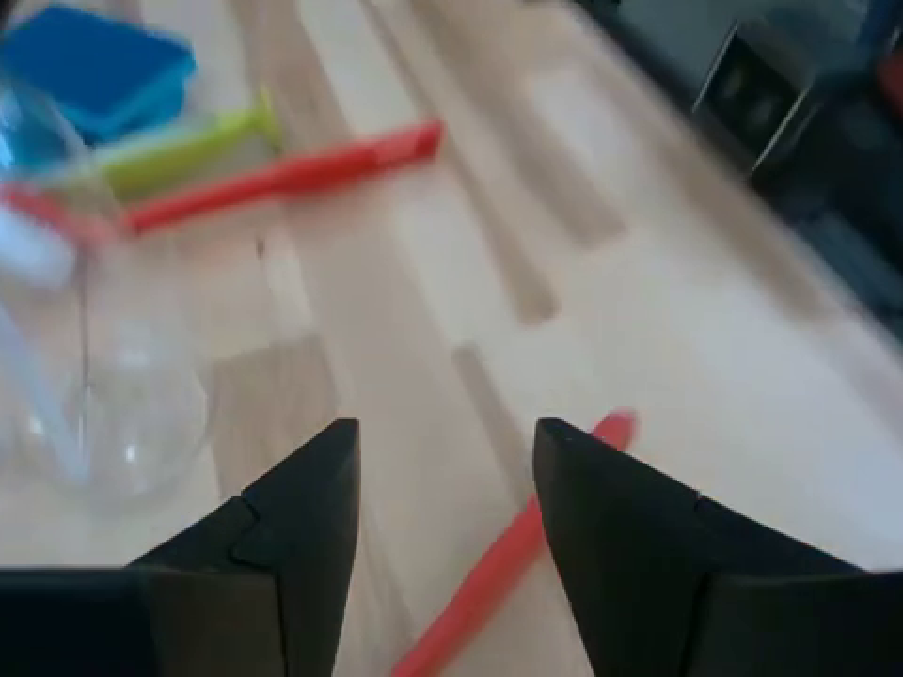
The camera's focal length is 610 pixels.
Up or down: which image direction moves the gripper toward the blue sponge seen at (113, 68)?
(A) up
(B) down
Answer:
A
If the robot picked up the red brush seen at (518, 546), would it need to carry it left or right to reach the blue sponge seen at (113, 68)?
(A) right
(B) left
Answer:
B
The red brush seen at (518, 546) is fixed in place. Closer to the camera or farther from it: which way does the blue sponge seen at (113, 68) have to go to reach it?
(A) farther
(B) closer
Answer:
B
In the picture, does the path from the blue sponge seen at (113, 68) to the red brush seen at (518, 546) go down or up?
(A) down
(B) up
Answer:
A
